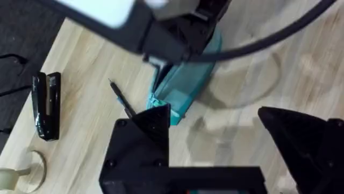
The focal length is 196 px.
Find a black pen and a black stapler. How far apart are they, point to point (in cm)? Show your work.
Black pen: pixel (121, 97), depth ≈ 46.3 cm
Black stapler: pixel (46, 105), depth ≈ 49.9 cm
Gap in the image plane ≈ 20.2 cm
Depth gap = 49.9 − 46.3 = 3.6 cm
Total distance = √(gap in the image plane² + depth gap²) = √(20.2² + 3.6²) = 20.5 cm
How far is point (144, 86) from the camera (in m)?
0.454
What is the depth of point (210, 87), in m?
0.403
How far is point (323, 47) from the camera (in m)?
0.352
